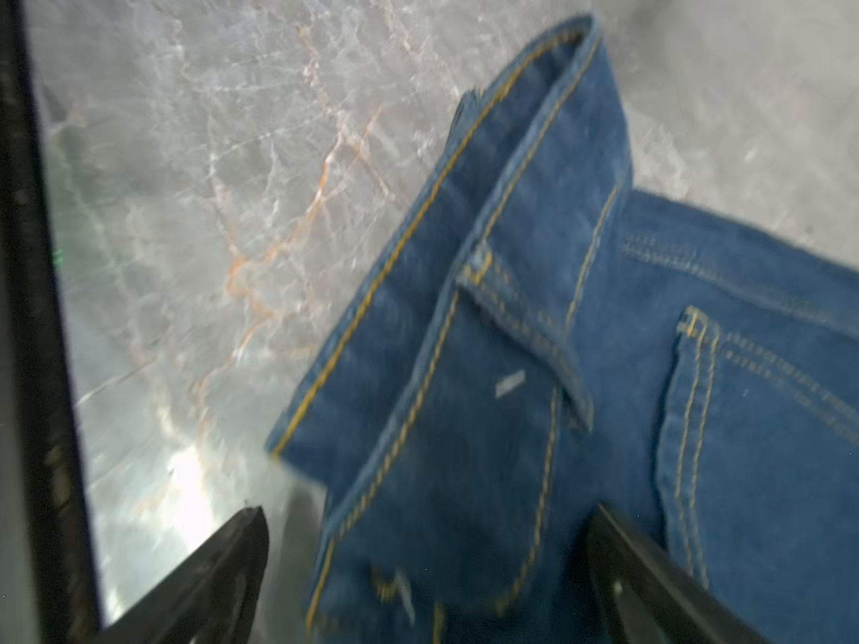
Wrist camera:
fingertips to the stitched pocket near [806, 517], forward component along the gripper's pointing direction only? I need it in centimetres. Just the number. 2.8
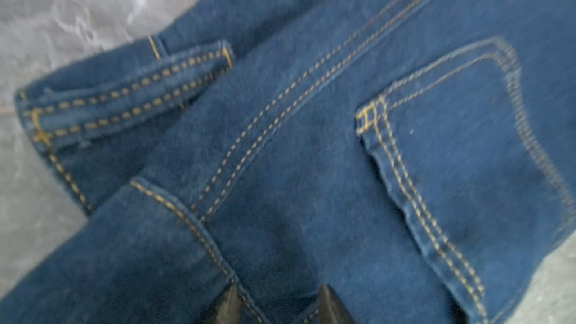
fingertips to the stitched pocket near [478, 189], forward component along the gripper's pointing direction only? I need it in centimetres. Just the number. 4.5
